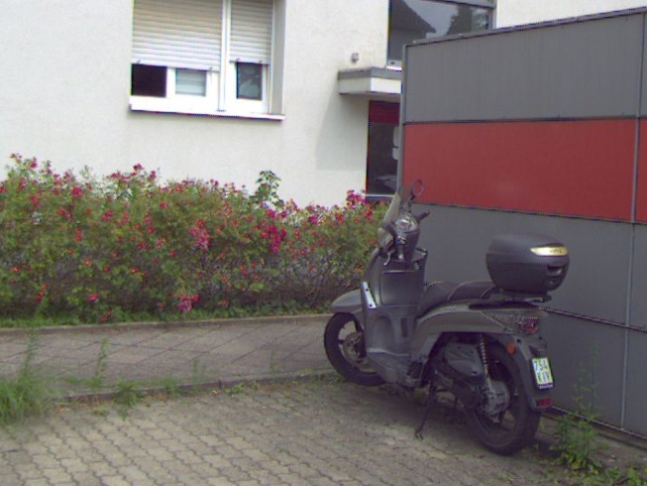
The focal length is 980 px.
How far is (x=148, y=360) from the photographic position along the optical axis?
701 centimetres

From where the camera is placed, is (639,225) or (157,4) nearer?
(639,225)

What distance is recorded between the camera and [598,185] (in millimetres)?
5389

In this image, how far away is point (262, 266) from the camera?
29.4 ft

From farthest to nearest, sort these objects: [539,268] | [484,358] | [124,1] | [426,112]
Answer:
[124,1] → [426,112] → [484,358] → [539,268]

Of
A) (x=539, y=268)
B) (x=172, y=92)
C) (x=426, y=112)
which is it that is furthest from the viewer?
(x=172, y=92)

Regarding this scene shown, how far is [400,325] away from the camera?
615 cm

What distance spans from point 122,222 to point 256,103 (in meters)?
3.30

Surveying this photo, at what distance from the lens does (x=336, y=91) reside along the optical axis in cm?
1126

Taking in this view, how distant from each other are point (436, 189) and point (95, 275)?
3.27 metres

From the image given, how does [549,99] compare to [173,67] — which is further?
[173,67]

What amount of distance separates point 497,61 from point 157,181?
197 inches

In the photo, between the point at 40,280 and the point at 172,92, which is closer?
the point at 40,280

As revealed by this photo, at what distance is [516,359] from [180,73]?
6.65 metres

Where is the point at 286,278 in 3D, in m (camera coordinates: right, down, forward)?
(-0.36, 0.33, 9.61)

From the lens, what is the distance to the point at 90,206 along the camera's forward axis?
28.0 ft

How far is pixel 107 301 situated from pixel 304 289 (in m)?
2.29

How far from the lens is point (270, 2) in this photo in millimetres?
11000

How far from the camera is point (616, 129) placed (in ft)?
17.2

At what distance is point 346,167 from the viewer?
37.4 feet

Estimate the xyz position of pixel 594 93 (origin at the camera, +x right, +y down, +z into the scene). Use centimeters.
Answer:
(151, -80, 538)

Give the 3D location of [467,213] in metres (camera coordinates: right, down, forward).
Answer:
(0.94, -0.18, 6.36)

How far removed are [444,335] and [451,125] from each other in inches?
66.5
